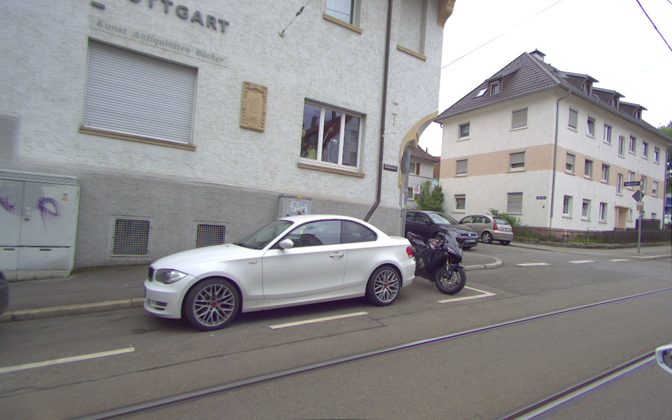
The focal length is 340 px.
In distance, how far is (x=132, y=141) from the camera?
710cm

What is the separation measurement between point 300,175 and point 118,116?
13.7ft

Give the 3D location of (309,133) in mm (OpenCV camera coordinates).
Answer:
(-1168, -3079, 13968)

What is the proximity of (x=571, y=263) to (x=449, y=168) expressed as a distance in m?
19.2

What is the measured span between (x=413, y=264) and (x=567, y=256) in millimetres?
9605

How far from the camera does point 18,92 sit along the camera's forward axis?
20.3 ft

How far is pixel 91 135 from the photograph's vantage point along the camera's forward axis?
266 inches

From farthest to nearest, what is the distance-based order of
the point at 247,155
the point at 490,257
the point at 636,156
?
the point at 636,156, the point at 490,257, the point at 247,155

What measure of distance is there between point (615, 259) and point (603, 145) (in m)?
18.2

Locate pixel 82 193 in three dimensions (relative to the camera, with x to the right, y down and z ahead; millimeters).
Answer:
(-4939, -349, 6656)

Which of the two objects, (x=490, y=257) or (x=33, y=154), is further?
(x=490, y=257)

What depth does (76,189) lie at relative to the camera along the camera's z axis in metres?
6.61

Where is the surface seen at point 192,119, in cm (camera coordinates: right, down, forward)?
(-328, -201, 773)

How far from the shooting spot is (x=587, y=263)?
11.2 metres

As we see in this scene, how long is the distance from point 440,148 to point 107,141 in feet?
90.0

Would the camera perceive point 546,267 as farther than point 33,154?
Yes

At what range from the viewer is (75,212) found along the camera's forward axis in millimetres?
6620

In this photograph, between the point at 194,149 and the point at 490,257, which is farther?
the point at 490,257

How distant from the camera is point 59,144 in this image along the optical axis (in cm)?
650

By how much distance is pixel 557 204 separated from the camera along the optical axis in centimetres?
2315

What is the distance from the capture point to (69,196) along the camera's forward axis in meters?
6.13

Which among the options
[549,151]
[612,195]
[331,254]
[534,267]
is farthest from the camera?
[612,195]

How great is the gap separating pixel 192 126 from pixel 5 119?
3.09m
